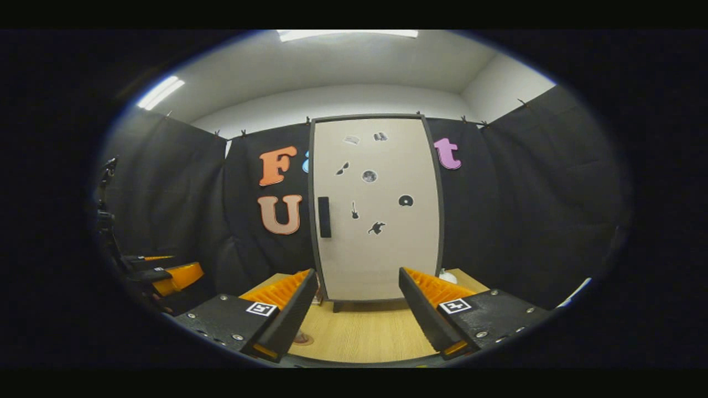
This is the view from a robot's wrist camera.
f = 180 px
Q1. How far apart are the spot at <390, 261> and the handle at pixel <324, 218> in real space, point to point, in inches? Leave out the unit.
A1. 8.3

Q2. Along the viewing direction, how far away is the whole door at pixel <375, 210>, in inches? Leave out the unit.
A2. 17.1

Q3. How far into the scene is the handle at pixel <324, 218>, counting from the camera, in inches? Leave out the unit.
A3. 17.3

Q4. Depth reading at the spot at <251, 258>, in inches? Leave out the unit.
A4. 35.8

